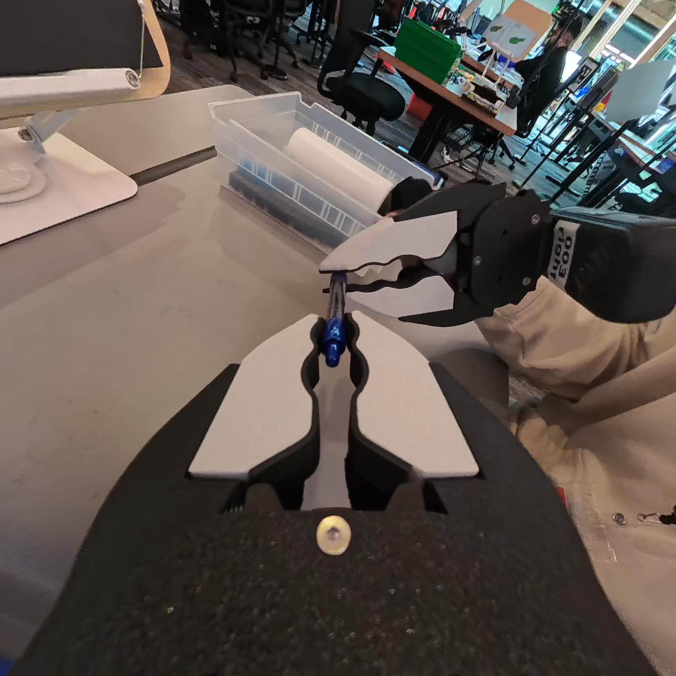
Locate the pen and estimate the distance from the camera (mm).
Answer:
(334, 322), 125 mm

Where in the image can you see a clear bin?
(278, 146)

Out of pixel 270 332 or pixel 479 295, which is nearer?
pixel 479 295

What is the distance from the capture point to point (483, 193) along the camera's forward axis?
174mm

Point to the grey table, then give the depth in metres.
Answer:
(128, 310), 0.280 metres

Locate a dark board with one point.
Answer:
(66, 29)

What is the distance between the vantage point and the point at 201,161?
45.8cm

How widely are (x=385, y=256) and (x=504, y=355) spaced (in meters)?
0.293

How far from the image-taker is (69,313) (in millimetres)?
260

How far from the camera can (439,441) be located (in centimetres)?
6.9

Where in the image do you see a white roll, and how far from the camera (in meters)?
(336, 164), 0.461 meters

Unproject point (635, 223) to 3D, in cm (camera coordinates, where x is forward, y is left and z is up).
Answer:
(11.9, -12.4, 4.8)

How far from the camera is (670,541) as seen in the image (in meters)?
0.233

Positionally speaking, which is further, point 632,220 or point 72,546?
point 72,546

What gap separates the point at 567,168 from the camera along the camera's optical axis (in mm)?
4750

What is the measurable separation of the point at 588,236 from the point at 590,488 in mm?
318

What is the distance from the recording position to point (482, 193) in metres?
0.174

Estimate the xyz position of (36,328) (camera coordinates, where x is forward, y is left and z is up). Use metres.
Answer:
(0.244, 0.260, 0.008)

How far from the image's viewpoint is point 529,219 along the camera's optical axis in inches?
7.08

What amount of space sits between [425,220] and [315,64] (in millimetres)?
4461

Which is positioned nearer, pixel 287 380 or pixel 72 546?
pixel 287 380

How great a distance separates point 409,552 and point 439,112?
1.876 metres
